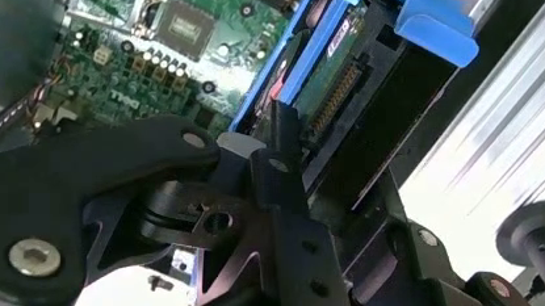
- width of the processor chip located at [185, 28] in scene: 4 cm.
